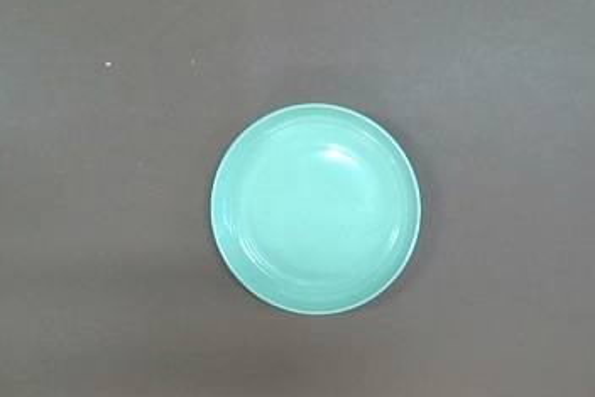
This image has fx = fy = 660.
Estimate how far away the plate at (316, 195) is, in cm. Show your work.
Real span ~ 19.8 cm
Edge pixels: (316, 103), (316, 313)
Span in pixels = 313 - 103 = 210 px
Depth = focal length * real span / span in pixels = 660 * 19.8 / 210 = 62.2 cm
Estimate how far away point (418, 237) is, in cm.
64.2
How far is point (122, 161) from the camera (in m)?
0.64
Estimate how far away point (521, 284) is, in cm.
64.8
